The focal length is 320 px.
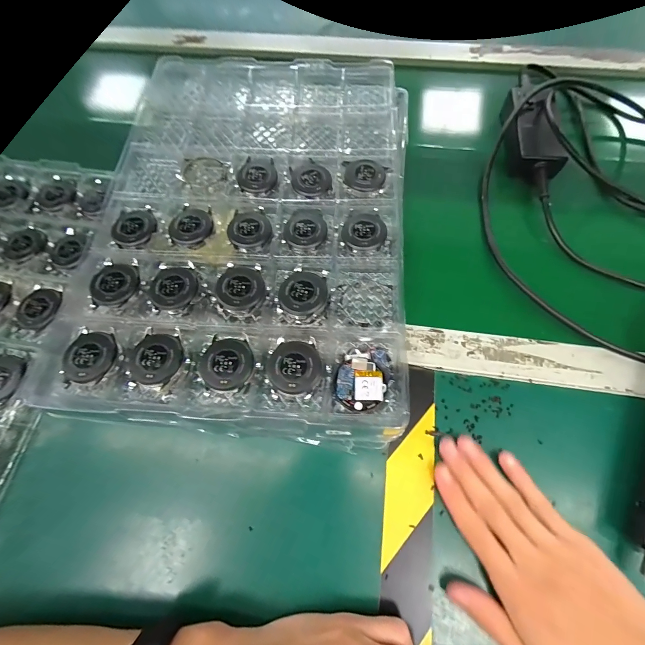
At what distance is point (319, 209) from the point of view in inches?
13.05

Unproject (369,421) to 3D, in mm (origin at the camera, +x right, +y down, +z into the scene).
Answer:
(36, 77, 248)

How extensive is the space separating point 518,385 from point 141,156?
1.521 feet

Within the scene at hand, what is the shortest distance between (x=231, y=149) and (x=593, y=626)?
50.4 centimetres

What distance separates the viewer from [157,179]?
14.25 inches

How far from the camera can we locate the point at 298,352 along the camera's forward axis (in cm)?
26.6

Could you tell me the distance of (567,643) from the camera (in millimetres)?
198

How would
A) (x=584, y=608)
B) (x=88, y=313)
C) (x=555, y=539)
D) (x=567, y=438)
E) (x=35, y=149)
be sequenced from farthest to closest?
(x=35, y=149) → (x=88, y=313) → (x=567, y=438) → (x=555, y=539) → (x=584, y=608)

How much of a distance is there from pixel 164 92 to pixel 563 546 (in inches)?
23.41

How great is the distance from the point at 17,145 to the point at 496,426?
680mm

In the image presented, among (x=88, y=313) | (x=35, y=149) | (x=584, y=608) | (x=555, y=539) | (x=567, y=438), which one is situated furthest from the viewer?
(x=35, y=149)

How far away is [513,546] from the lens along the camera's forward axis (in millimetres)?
232

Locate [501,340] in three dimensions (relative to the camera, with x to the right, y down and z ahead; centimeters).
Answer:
(17.0, 1.7, 30.4)

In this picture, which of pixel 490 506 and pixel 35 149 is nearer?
pixel 490 506

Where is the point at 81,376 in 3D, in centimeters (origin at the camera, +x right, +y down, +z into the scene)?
(-20.1, 4.5, 26.8)

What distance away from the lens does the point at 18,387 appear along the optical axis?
30.0cm

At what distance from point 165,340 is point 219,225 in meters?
0.127

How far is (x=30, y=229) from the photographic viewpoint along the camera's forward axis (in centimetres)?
36.4

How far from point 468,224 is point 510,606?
333 millimetres

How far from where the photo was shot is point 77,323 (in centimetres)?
29.9

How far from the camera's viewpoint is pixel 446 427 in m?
0.279

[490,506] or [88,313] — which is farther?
[88,313]

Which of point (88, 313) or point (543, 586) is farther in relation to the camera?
point (88, 313)
